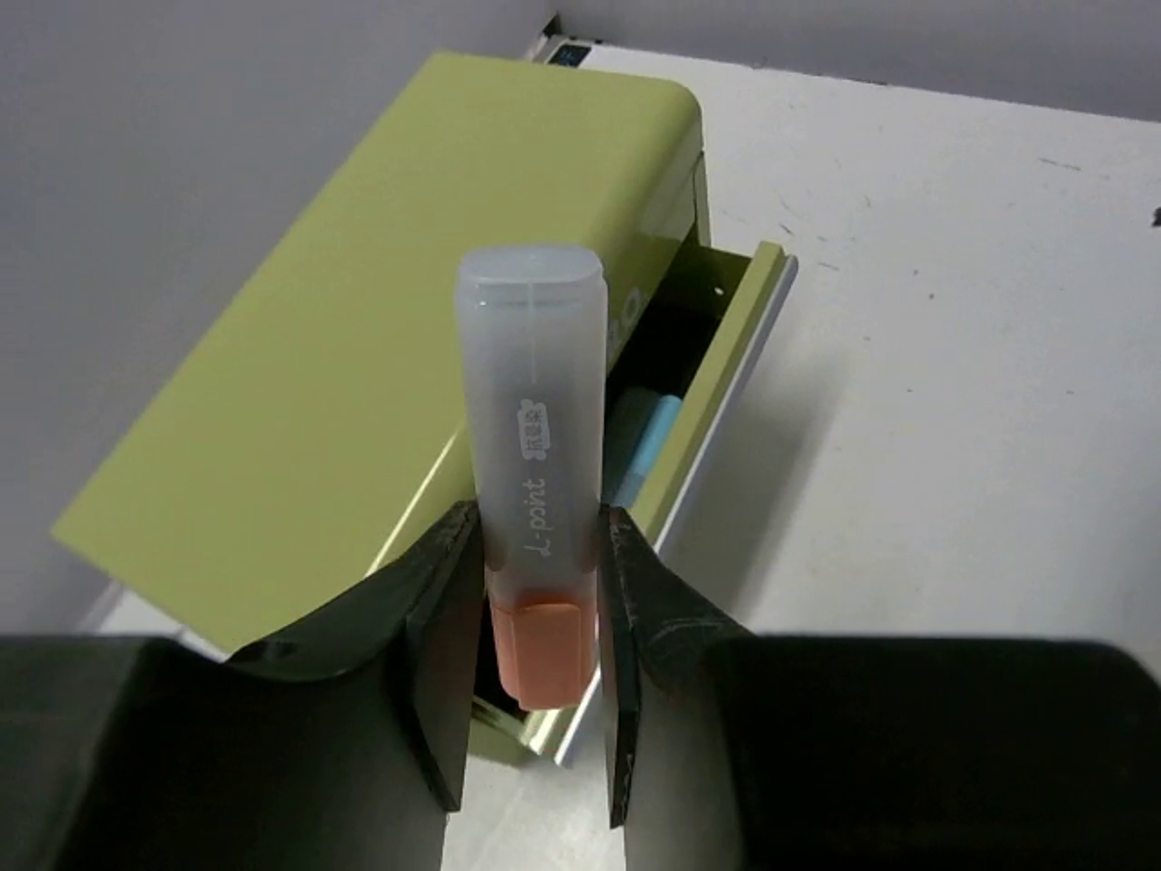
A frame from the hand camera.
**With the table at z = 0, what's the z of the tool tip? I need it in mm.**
approximately 268 millimetres

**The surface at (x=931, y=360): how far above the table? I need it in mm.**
approximately 0 millimetres

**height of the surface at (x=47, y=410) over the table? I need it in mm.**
approximately 114 millimetres

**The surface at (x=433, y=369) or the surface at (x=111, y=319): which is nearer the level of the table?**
the surface at (x=111, y=319)

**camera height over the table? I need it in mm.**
approximately 402 millimetres

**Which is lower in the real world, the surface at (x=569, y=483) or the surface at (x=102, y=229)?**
the surface at (x=102, y=229)

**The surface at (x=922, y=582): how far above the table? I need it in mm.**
approximately 0 millimetres

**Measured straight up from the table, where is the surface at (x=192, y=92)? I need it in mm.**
approximately 182 millimetres

